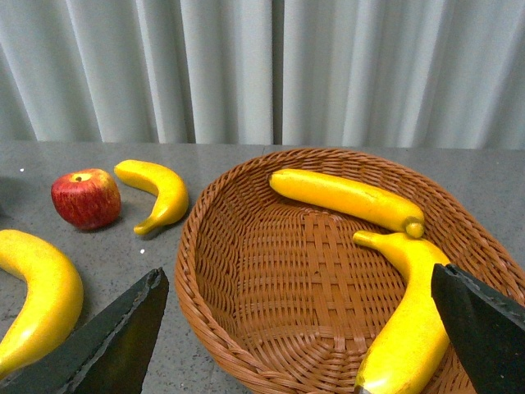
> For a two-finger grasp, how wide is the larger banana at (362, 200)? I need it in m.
0.038 m
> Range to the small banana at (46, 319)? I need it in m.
0.237 m
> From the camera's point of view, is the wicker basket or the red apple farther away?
the red apple
